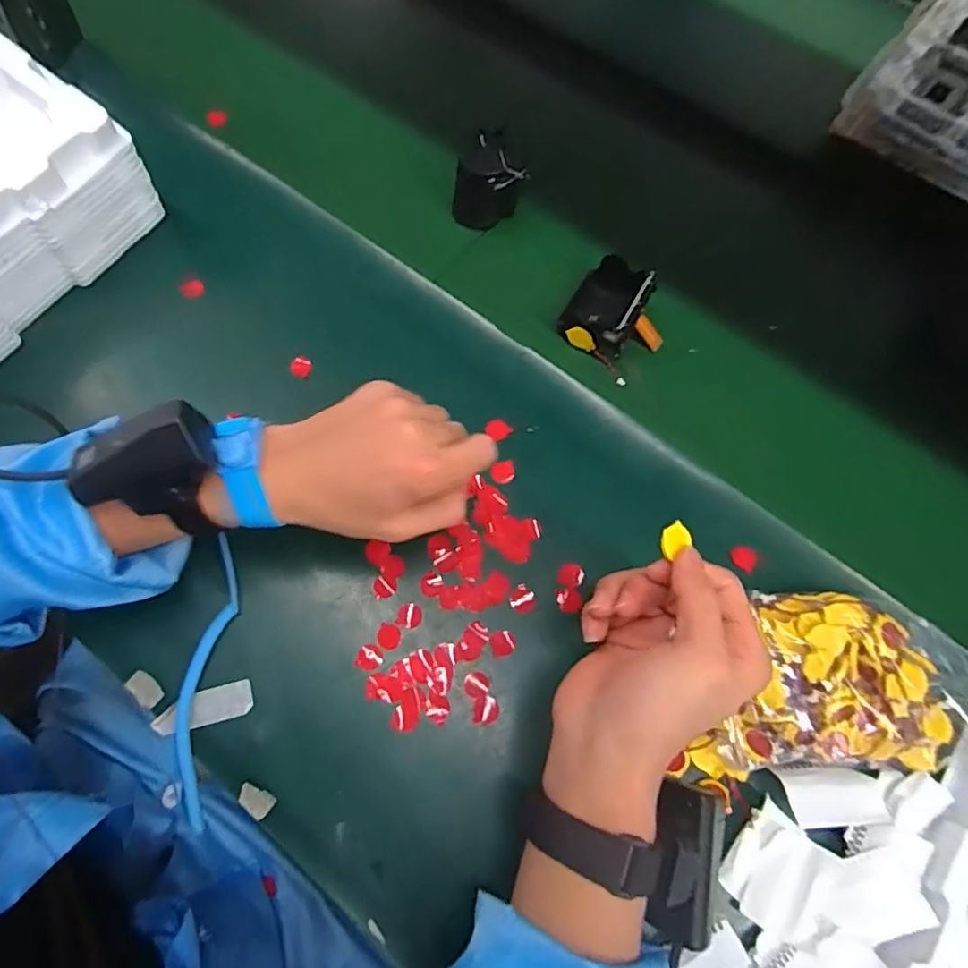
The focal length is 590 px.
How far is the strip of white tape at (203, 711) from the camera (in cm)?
37.0
